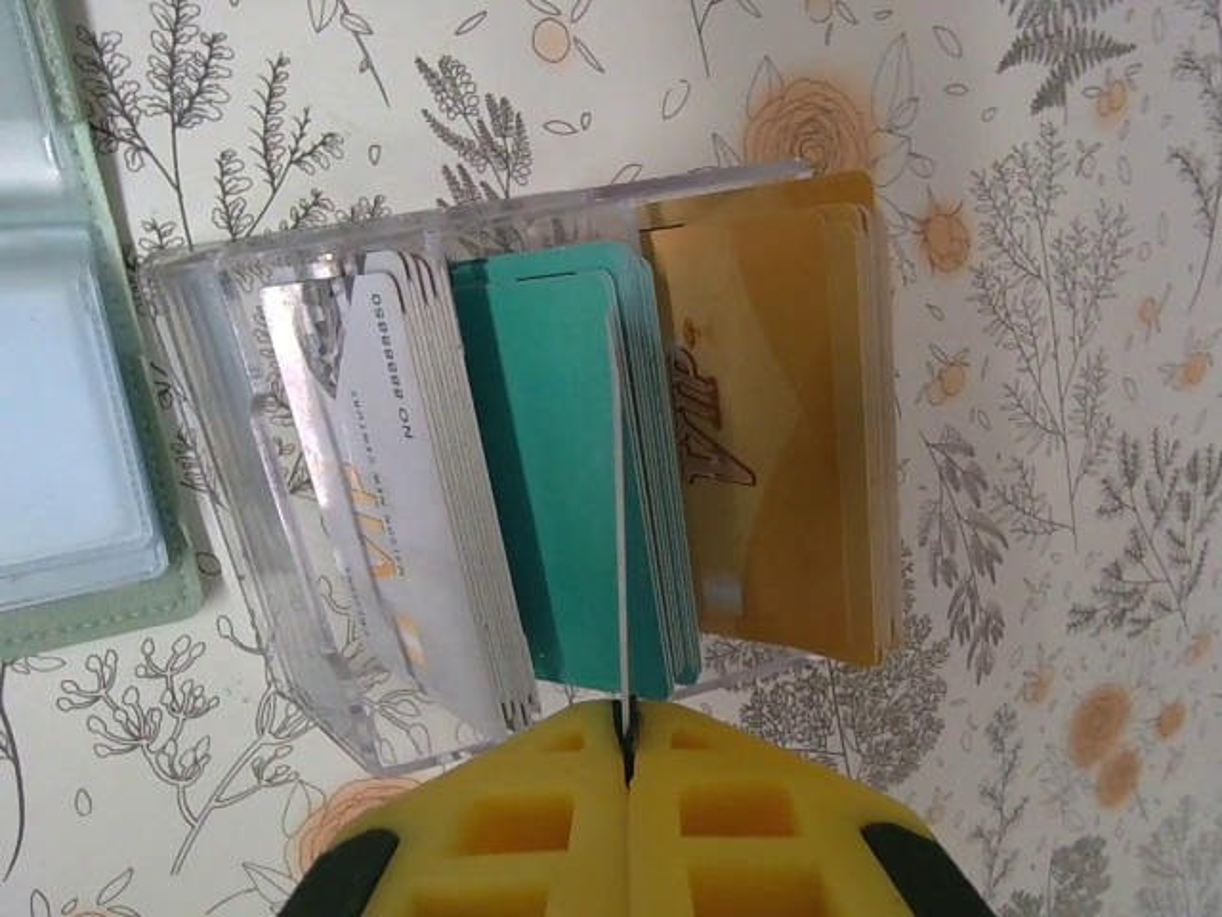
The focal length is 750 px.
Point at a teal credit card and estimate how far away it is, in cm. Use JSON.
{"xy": [541, 371], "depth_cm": 13.3}
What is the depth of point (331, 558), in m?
0.176
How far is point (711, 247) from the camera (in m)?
0.133
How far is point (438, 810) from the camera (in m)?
0.066
